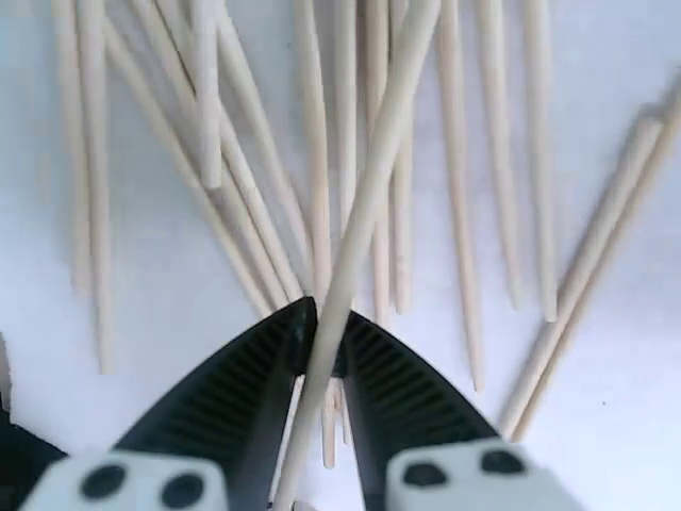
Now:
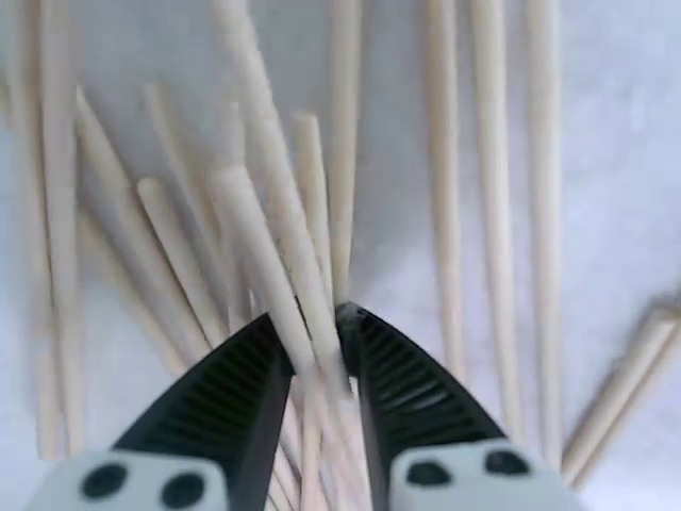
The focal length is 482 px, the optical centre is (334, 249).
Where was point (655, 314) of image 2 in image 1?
[643, 126]
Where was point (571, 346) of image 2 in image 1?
[565, 166]
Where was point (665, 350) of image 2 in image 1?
[653, 167]
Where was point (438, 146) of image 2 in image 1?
out of view
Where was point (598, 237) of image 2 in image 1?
[589, 39]
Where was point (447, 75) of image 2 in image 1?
out of view
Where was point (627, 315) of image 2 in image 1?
[617, 128]
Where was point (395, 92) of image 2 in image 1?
out of view
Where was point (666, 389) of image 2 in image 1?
[655, 213]
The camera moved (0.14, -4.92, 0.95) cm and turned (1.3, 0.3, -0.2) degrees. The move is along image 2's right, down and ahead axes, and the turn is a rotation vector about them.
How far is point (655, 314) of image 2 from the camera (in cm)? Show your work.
Same point in image 1: (643, 126)
Lens distortion: small
Without the rotation = (643, 126) rotated by (-1.3, -0.3, 0.2) degrees = (638, 139)
Disparity in y = 139 - 314 = -175 px
Pixels from centre = 139 - 249 = -110 px
Depth = (focal length · move down - pixels from centre · move ahead) / disparity = (482 · (-4.92) - (-110) · 0.95) / (-175) = (-2371.44 - (-104.5)) / (-175) = -2266.94 / (-175) = 13.0 cm
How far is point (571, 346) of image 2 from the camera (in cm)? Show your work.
Same point in image 1: (565, 166)
Lens distortion: small
Without the rotation = (565, 166) rotated by (-1.3, -0.3, 0.2) degrees = (561, 178)
Disparity in y = 178 - 346 = -168 px
Pixels from centre = 178 - 249 = -71 px
Depth = (focal length · move down - pixels from centre · move ahead) / disparity = (482 · (-4.92) - (-71) · 0.95) / (-168) = (-2371.44 - (-67.45)) / (-168) = -2303.99 / (-168) = 13.7 cm
